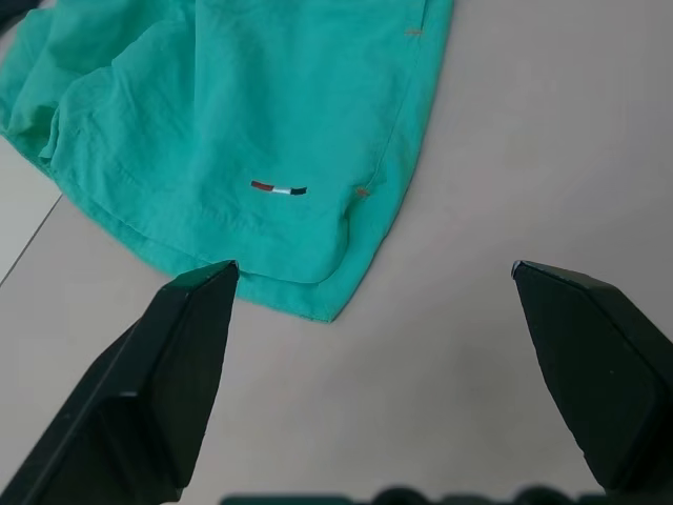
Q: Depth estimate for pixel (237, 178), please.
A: 22.2 centimeters
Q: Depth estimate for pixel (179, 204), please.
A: 22.2 centimeters
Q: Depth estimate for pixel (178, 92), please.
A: 25.3 centimeters
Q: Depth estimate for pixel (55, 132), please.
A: 25.1 centimeters
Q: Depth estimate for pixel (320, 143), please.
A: 21.4 centimeters
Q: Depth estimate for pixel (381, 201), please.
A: 19.3 centimeters
